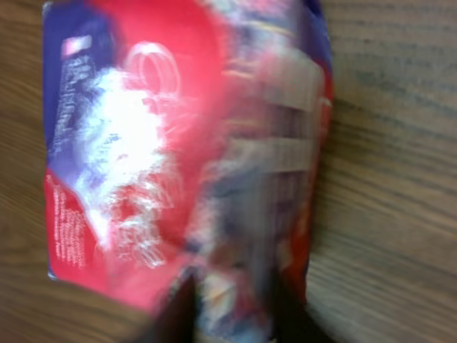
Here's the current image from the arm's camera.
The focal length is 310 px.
In the left-right direction, the packet is displaced from the claw by 16 millimeters left.
The axial distance from the jaws to the packet is 41 millimeters.
